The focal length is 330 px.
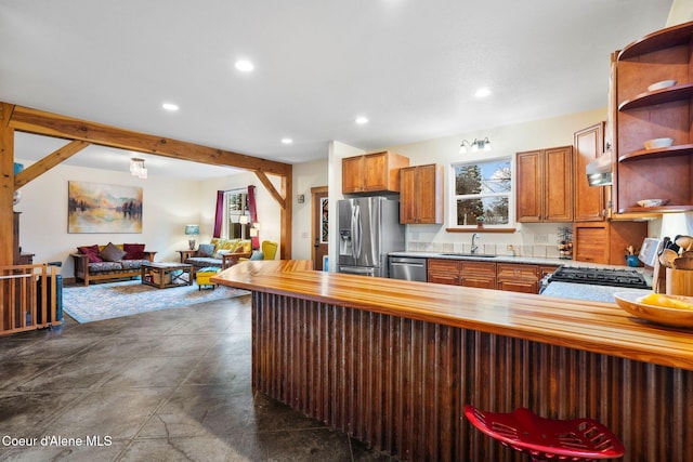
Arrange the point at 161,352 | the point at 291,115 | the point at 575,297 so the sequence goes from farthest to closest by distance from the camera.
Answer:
the point at 291,115
the point at 161,352
the point at 575,297

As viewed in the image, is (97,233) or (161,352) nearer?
(161,352)

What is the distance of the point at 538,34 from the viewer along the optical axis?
2410 millimetres

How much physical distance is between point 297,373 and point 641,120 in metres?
2.45

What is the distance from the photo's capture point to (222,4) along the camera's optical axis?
212cm

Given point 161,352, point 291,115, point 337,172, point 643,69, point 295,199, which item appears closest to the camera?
point 643,69

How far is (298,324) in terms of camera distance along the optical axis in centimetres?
216

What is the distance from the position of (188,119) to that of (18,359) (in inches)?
122

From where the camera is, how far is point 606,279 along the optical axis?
2604 mm

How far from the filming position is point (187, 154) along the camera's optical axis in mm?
5465

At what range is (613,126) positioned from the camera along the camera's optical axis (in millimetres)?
1772

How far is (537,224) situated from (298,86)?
3.36 metres

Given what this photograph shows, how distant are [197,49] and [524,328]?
295 cm

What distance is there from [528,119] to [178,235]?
8.90m

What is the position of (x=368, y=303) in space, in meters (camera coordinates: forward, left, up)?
(1.51, -0.10, -0.33)

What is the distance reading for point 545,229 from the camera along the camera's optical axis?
418 centimetres

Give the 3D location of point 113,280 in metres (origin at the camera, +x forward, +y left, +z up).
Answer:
(7.39, 5.23, -1.12)

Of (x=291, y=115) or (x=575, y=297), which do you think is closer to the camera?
(x=575, y=297)

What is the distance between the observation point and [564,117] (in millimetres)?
4047

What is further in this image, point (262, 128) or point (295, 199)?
point (295, 199)

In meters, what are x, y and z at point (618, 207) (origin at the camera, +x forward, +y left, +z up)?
(1.74, -1.44, 0.13)

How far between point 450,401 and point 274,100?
3382 mm

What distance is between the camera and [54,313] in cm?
404
